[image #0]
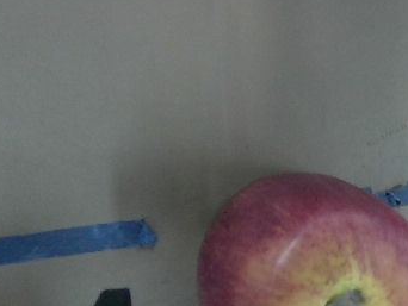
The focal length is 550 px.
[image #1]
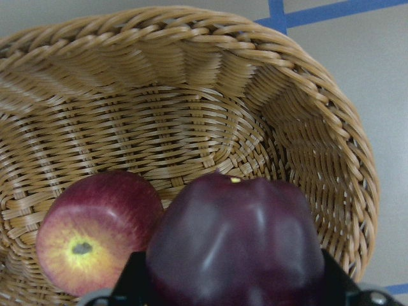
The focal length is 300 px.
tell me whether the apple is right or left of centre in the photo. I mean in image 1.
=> Left.
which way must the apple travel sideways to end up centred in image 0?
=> Left.
